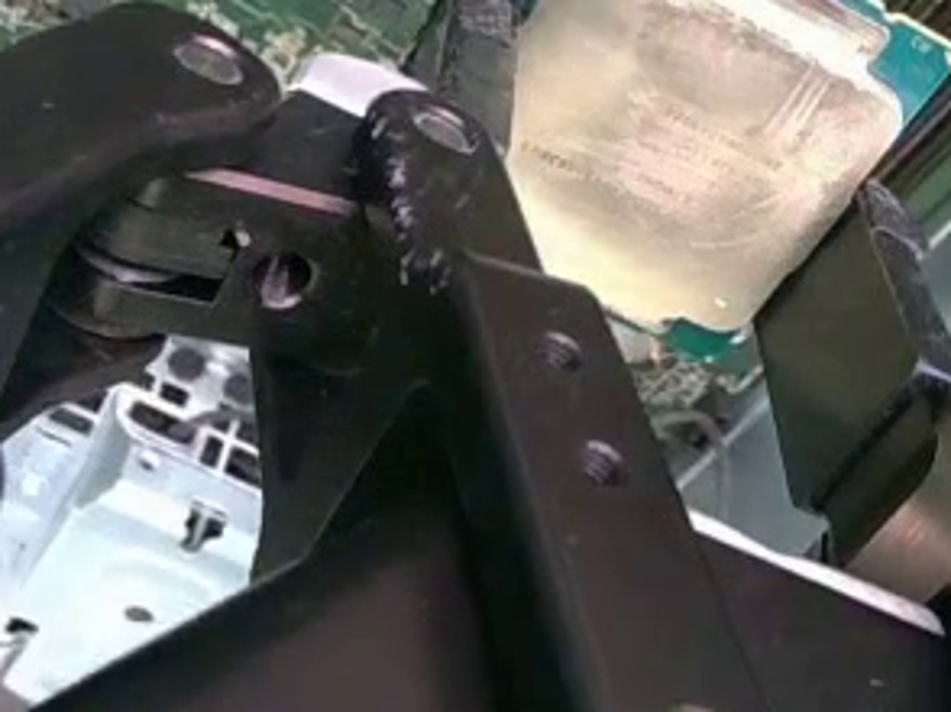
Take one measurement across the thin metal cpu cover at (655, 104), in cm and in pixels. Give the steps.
True span ≈ 4.1 cm
Opposite edges: (524, 29), (838, 210)
Span in the image = √((838 − 524)² + (210 − 29)²) = 362 px
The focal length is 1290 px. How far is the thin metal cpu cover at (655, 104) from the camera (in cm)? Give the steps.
Distance from the camera = focal length × true span / span in the image = 1290 × 4.1 / 362 = 14.6 cm
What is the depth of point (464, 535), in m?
0.077
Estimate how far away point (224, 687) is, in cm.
6.2
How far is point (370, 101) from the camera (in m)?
0.121
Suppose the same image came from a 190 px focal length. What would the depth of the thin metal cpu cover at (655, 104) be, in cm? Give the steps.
Distance from the camera = focal length × true span / span in the image = 190 × 4.1 / 362 = 2.2 cm
